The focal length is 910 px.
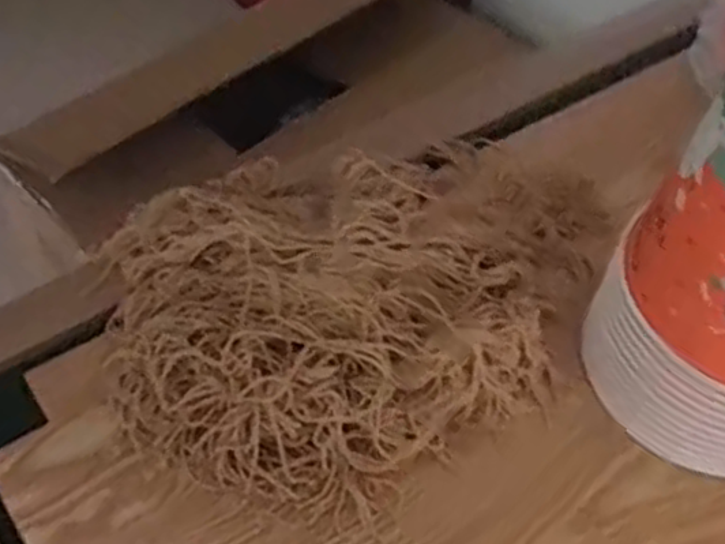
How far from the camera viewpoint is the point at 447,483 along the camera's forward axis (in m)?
0.536

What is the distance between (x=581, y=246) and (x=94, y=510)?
367mm

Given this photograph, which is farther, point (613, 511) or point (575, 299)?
point (575, 299)

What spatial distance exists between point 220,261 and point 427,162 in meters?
0.184

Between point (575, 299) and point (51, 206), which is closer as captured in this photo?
point (575, 299)

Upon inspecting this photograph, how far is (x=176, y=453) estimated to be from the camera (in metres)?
0.543

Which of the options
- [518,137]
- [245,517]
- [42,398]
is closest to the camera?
[245,517]

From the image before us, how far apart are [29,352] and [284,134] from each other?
0.603 m

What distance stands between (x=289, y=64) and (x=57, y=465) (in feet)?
2.288

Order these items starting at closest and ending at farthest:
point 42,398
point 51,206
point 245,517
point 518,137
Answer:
point 245,517, point 42,398, point 518,137, point 51,206

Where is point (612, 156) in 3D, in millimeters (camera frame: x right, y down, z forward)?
(193, -89, 697)

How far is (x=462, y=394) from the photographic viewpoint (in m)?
0.536

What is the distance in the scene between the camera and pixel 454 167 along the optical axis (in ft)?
2.262

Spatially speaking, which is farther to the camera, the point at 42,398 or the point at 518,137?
the point at 518,137

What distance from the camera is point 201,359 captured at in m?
0.548

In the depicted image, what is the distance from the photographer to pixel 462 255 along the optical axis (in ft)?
1.946

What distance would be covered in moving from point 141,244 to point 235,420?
15.1cm

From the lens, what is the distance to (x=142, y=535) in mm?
523

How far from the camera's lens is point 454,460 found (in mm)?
543

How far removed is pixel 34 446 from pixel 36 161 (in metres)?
0.615

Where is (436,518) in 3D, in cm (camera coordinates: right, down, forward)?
(4.3, 14.2, 52.3)

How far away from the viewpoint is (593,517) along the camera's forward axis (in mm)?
526

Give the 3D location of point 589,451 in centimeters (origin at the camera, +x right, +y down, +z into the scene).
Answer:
(13.9, 11.0, 55.4)
